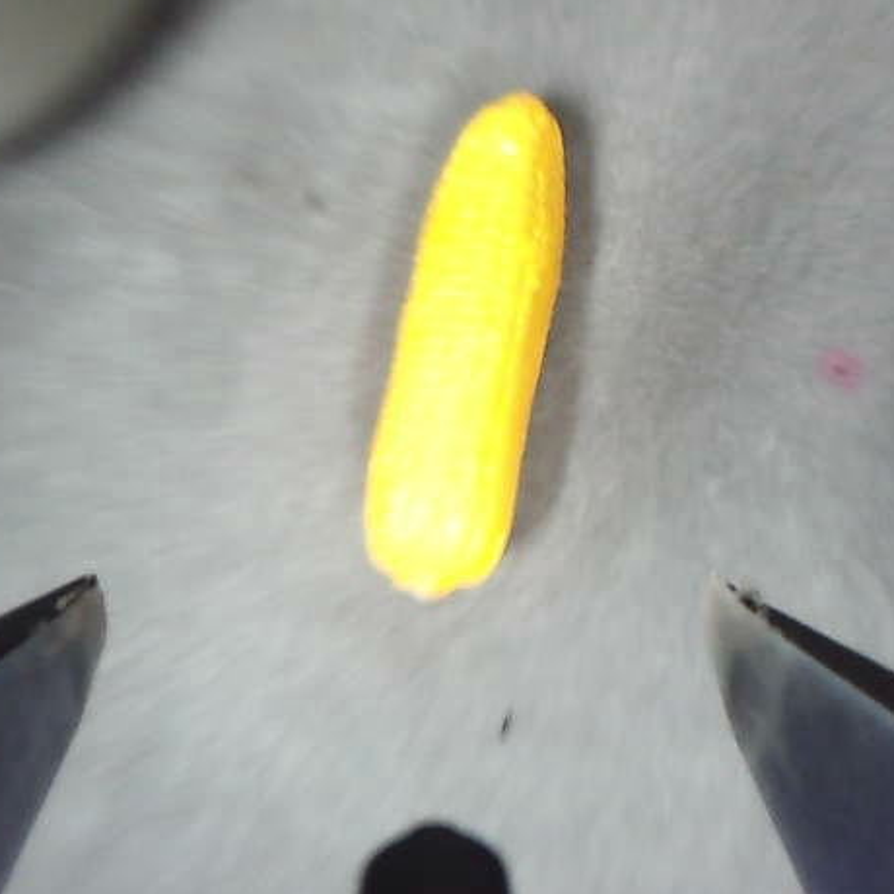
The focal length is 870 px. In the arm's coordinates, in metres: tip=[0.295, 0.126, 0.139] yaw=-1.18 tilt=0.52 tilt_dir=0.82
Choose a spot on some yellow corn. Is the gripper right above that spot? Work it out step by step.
Yellow corn: pixel (475, 319)
Going straight down, the gripper lands at: (518, 564)
Error right in the picture ~ -0.008 m
Error up in the picture ~ 0.065 m
Picture right, in the arm's axes = (cos(yaw), sin(yaw)) = (cos(-1.18), sin(-1.18)) = (0.381, -0.925)
Picture up, in the arm's axes = (-sin(yaw), cos(yaw)) = (0.925, 0.381)
Move = error right * picture right + error up * picture up = -0.008 * (0.381, -0.925) + 0.065 * (0.925, 0.381) = (0.057, 0.032) m
Goal = tip + move = (0.295, 0.126) + (0.057, 0.032) = (0.352, 0.158) m
Distance to move = sqrt(0.057**2 + 0.032**2) = 0.065 m
Lined up (within 0.02 m)? 0.065 >= 0.02, so no
